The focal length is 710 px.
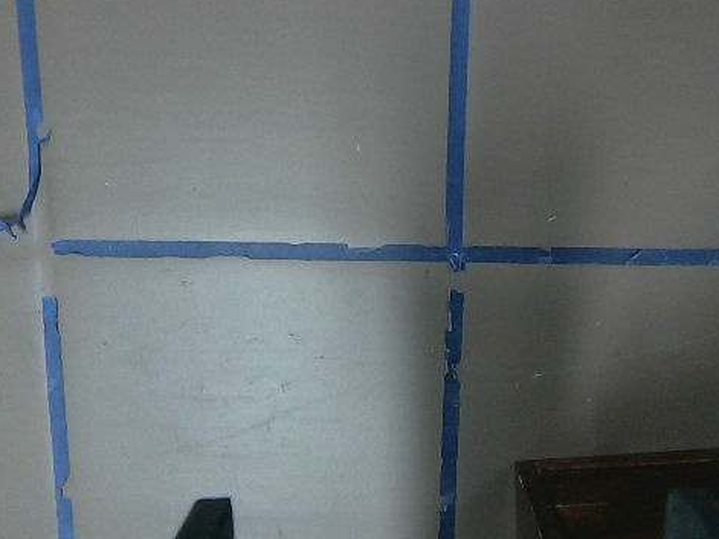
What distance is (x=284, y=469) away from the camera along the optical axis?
44.4 cm

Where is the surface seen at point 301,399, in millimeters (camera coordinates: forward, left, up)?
(435, 35, -79)

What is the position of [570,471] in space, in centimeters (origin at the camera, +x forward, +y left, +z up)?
(41.1, -12.3, -11.8)

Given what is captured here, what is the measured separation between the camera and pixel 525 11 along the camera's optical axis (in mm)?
386

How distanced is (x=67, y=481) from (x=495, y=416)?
0.885ft

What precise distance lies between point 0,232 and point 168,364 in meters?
0.12

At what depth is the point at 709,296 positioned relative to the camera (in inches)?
16.13

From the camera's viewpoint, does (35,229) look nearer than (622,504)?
No

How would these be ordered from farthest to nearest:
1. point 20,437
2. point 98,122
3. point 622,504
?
point 20,437, point 98,122, point 622,504

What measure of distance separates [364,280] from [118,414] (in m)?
0.17

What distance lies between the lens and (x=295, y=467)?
444mm

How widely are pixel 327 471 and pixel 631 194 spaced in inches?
9.74

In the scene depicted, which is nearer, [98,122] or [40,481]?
[98,122]

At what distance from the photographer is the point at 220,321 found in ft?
1.41

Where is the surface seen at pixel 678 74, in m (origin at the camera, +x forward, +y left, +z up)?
(0.387, -0.178, 0.109)

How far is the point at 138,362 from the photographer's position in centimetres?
43.6

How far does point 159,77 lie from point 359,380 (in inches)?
8.30

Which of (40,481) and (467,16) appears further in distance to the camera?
(40,481)

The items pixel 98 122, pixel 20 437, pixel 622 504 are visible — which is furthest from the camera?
pixel 20 437

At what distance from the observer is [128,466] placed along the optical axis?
0.45m

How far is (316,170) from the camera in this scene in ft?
1.34

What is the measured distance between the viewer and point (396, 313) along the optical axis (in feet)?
1.39

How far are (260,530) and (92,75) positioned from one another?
0.29 metres
